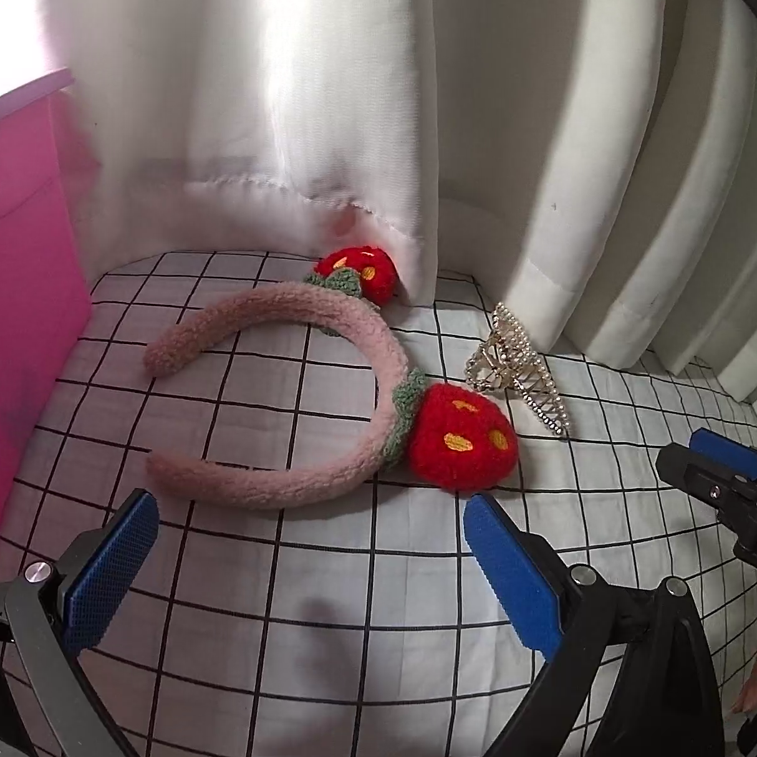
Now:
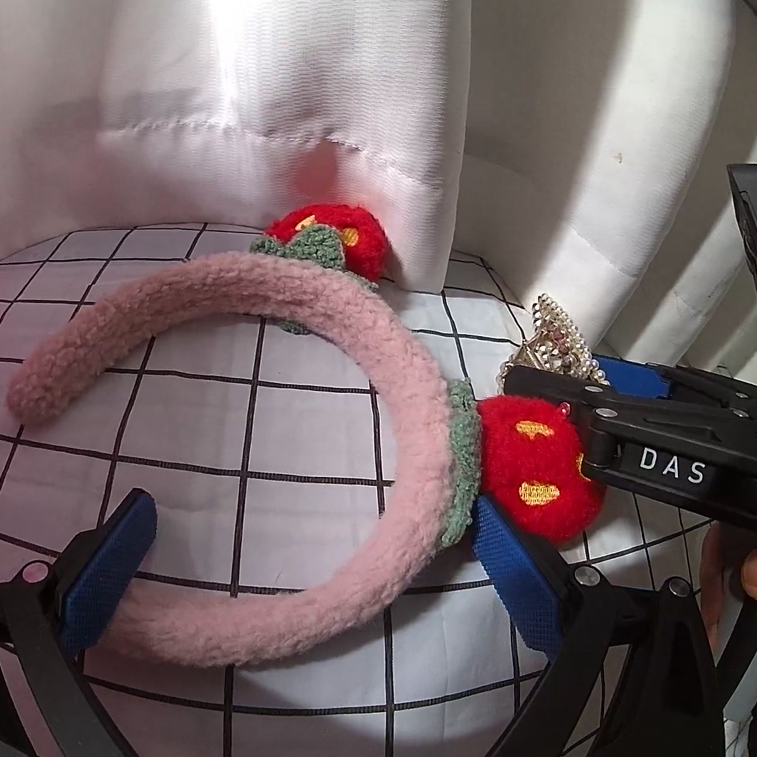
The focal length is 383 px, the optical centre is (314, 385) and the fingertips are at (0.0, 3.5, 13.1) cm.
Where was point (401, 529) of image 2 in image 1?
[362, 441]
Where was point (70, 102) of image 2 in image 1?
[163, 161]
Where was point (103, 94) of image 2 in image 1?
[189, 157]
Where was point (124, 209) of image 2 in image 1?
[207, 239]
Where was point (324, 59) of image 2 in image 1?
[346, 157]
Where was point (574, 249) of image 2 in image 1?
[528, 272]
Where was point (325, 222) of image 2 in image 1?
[351, 264]
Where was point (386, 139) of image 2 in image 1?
[387, 209]
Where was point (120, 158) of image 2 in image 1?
[204, 203]
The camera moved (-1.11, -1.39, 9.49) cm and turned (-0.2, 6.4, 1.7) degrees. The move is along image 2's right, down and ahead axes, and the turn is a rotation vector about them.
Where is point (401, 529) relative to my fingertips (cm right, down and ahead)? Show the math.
Same point in image 1: (362, 441)
Lens distortion: too large to triangulate
Depth by eye ≈ 8.7 cm
Right of the camera ≈ 2.1 cm
Down from the camera ≈ 3.5 cm
From the fingertips = (right, down, depth) - fingertips = (2.1, 3.5, 8.7) - (0.0, 3.5, 13.1) = (2.1, 0.0, -4.4) cm
Would the fingertips close on that exact spot? maybe
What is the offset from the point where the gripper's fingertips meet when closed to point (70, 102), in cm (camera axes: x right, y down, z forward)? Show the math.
Same point in image 1: (163, 161)
Lens distortion: too large to triangulate
Depth by eye ≈ 14.4 cm
Right of the camera ≈ -14.4 cm
Down from the camera ≈ -16.7 cm
From the fingertips = (right, down, depth) - fingertips = (-14.4, -16.7, 14.4) - (0.0, 3.5, 13.1) = (-14.4, -20.2, 1.3) cm
Would the fingertips close on that exact spot? no
